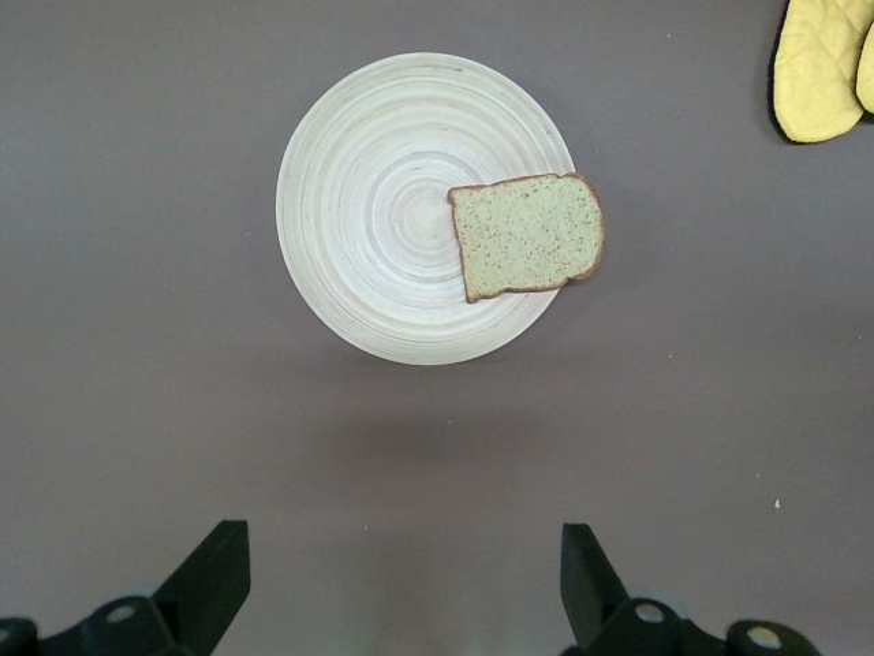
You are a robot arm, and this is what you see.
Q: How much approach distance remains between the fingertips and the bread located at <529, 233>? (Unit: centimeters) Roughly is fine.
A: Roughly 36 centimeters.
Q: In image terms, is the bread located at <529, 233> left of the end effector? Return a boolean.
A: false
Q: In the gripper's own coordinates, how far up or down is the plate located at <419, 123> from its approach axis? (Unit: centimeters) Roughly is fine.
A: Up: 24 centimeters.
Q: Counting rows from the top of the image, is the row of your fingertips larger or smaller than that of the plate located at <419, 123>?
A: Larger.
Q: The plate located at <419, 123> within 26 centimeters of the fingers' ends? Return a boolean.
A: false
